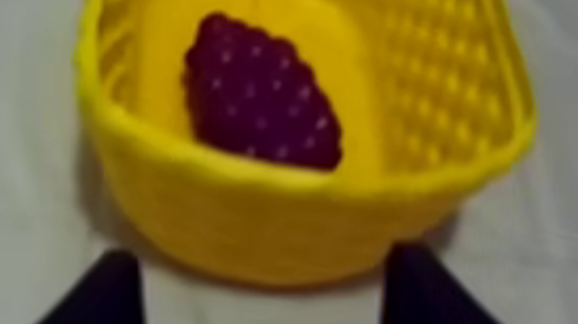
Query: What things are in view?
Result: Yellow basket, bumpy purple object, dark gripper fingers
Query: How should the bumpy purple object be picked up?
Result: Grip it gently by its sides from above, keeping clear of the rim around it.
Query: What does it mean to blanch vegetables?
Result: Boil briefly, then cool in ice water
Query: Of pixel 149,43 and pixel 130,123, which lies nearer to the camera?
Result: pixel 130,123
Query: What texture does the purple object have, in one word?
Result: Bumpy
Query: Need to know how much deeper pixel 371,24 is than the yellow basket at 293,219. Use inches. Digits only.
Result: 7
